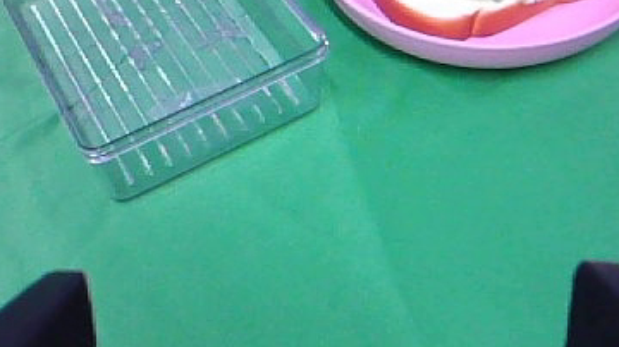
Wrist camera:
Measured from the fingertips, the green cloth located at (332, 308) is 10.8 inches away.
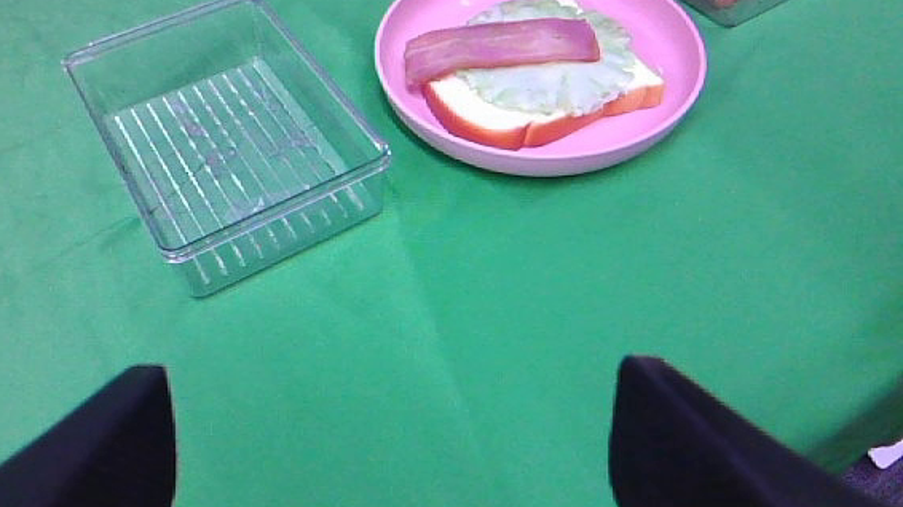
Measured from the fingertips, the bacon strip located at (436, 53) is 16.5 inches away.
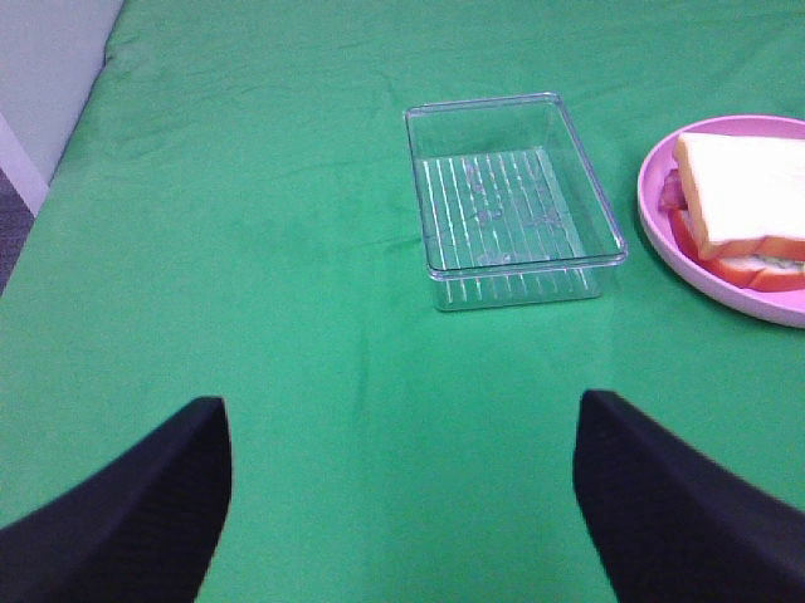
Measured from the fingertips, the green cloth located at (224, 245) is 15.8 inches away.
